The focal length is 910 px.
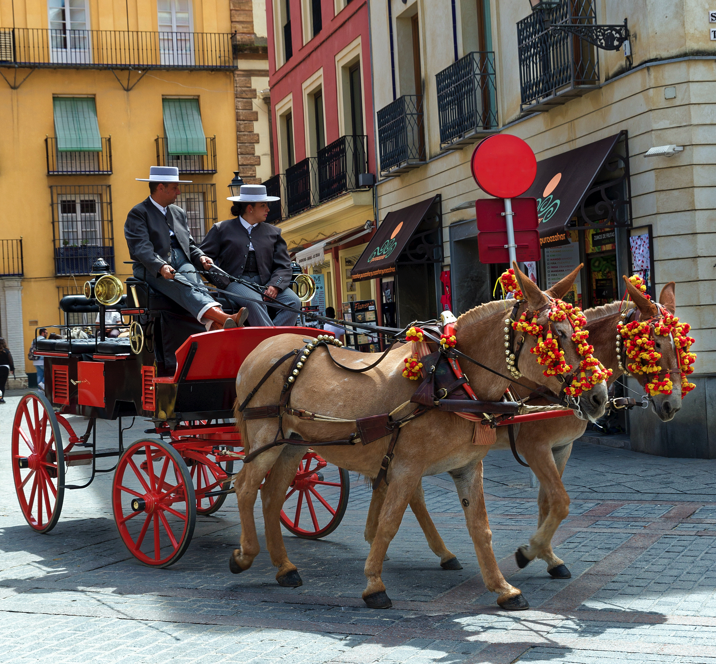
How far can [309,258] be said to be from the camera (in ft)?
67.1

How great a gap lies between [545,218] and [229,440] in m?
5.92

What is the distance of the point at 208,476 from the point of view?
29.1ft

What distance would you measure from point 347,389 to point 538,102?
7636 mm

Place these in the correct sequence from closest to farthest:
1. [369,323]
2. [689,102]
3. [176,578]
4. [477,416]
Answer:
1. [477,416]
2. [176,578]
3. [689,102]
4. [369,323]

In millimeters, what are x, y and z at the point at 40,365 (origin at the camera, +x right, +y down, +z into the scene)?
(-8950, 954, 25719)

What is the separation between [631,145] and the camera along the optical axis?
10.6 m

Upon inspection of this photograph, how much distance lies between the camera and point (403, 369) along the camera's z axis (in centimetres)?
538

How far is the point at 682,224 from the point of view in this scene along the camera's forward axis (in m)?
10.1

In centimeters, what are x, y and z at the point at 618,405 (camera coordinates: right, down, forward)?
(159, 45, 558)

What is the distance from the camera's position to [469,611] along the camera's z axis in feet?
16.9

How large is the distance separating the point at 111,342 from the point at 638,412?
20.0 ft

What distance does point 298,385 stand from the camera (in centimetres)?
585

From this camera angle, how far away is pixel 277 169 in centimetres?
2542

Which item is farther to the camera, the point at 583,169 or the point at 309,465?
the point at 583,169

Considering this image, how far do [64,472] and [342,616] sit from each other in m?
3.16

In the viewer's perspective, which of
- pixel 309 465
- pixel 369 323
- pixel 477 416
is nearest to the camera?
pixel 477 416

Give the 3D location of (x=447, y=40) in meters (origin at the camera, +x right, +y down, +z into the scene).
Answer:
(1.47, -4.78, 14.93)

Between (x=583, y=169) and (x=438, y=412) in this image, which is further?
(x=583, y=169)

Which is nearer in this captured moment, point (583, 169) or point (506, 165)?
point (506, 165)

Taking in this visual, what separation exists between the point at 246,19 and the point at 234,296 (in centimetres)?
2883

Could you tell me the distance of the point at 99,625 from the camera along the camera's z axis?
5.12m

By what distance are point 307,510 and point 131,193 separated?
83.6 feet
